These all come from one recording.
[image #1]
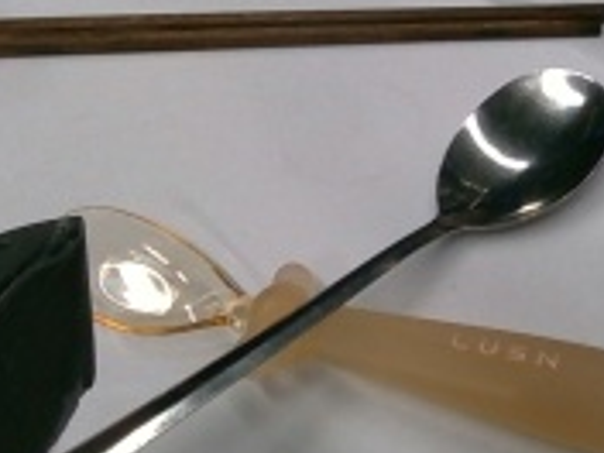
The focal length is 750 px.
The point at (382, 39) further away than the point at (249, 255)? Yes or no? Yes
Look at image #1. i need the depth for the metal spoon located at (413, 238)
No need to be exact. ~161 millimeters
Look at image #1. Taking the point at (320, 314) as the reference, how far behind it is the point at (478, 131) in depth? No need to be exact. ~33 millimeters
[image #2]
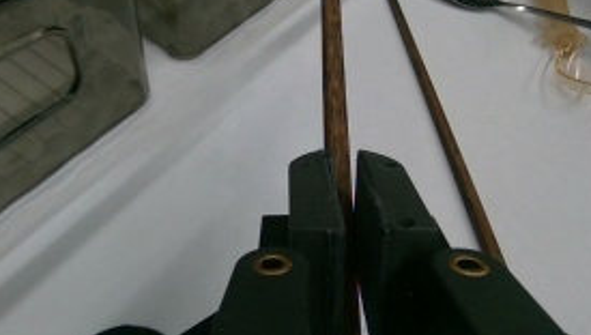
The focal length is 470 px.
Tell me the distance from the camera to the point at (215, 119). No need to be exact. ~213 millimeters
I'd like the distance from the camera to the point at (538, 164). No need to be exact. ~226 millimeters
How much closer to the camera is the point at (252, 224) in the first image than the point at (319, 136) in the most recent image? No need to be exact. 34 millimeters
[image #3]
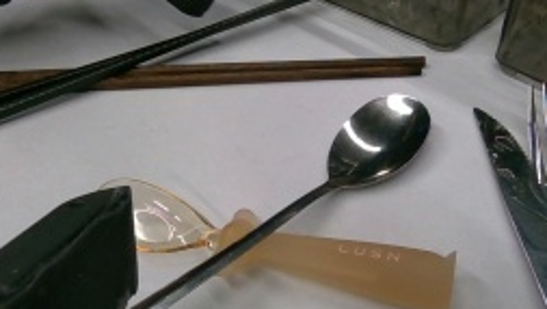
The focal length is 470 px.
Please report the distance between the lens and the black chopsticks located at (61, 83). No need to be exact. ~252 millimeters
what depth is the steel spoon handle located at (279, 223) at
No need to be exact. ~162 millimeters
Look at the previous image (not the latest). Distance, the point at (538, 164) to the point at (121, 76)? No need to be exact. ~196 millimeters
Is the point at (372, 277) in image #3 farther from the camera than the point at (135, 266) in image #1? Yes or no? No
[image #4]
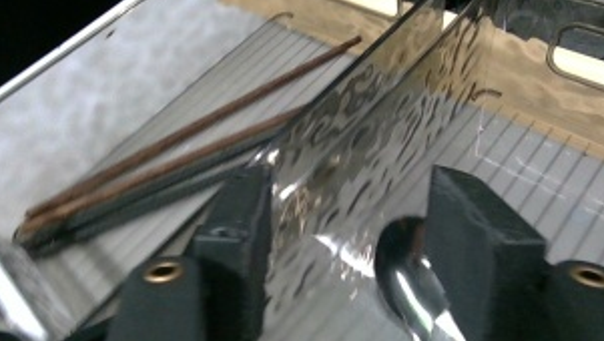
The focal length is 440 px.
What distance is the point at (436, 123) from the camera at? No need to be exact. ~250 millimeters
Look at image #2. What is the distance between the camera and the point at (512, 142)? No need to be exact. ~231 millimeters
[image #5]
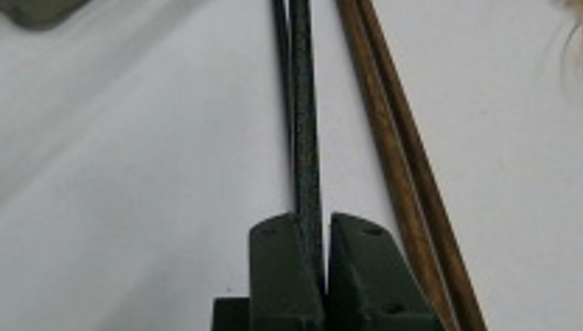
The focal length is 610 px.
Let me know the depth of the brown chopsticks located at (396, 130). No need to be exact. ~211 millimeters
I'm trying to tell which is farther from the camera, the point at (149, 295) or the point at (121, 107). The point at (121, 107)
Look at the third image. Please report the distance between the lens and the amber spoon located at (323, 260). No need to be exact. ~150 millimeters
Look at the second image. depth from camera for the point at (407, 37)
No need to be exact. ~261 millimeters
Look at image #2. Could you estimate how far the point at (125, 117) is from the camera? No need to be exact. ~205 millimeters
